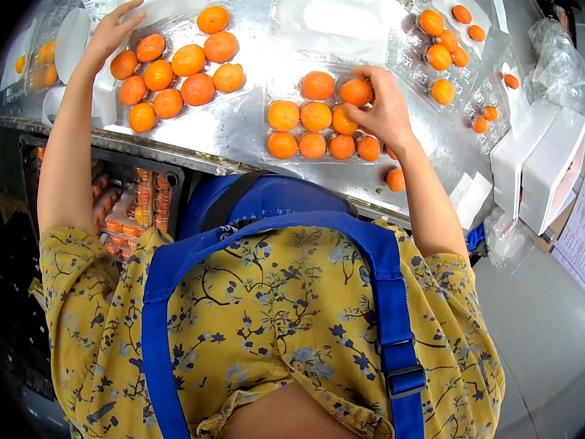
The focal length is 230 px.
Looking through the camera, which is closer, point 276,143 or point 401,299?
point 401,299

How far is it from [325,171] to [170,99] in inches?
12.57

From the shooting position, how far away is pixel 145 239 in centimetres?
20.5

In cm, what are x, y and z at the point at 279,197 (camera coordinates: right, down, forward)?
(-1.7, -2.8, 27.9)

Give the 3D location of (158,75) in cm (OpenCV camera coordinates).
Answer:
(-20.9, -21.6, 24.5)

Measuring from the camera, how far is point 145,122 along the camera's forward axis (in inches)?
11.18

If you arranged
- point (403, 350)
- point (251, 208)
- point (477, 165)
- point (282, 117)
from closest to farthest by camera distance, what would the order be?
point (403, 350) < point (251, 208) < point (282, 117) < point (477, 165)

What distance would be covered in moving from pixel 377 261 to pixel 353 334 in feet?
0.213

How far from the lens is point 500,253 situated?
640 mm

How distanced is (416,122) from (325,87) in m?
0.235

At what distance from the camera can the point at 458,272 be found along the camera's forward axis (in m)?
0.222

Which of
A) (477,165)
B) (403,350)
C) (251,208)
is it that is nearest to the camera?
(403,350)

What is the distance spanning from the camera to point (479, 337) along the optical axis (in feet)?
0.447

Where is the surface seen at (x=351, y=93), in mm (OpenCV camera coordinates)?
(83, -183, 282)

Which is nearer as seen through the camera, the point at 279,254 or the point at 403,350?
the point at 403,350

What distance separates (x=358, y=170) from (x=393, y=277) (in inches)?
13.24

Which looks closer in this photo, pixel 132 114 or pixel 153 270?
pixel 153 270

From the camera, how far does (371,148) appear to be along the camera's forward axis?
37.9 cm

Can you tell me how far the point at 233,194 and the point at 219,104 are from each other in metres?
0.158

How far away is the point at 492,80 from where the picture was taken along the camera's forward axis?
31.9cm

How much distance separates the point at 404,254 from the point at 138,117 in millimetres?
437

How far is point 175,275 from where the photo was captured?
0.125 meters

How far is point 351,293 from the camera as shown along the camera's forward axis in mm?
164
